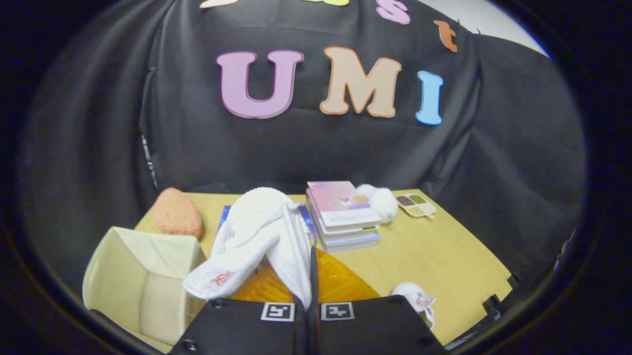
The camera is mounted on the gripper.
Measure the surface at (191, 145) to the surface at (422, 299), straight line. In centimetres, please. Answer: Close to 94 centimetres.
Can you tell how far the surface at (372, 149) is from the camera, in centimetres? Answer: It's 83 centimetres away.
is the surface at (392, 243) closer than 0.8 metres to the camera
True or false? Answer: true
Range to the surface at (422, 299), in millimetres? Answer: I'd estimate 271 millimetres.
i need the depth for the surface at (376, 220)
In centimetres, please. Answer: 48 centimetres from the camera.
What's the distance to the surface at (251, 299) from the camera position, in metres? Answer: 0.07 metres, roughly.
